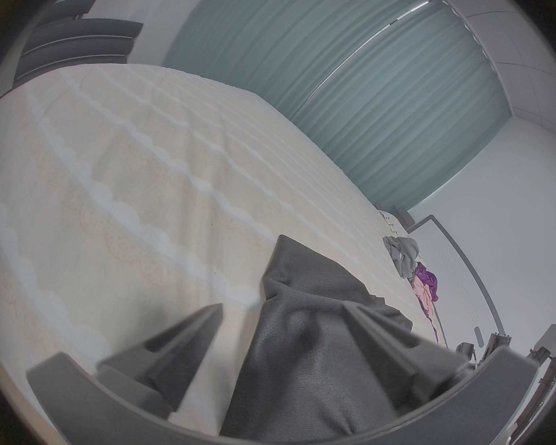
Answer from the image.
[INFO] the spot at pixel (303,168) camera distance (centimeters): 43
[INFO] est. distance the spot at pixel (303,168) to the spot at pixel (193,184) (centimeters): 34
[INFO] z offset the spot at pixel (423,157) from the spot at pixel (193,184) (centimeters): 109
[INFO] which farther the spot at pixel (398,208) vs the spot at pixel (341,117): spot at pixel (398,208)
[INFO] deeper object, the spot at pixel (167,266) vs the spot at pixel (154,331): spot at pixel (167,266)
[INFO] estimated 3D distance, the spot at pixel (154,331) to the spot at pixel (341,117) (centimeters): 168
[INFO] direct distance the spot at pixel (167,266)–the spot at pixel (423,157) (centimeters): 209
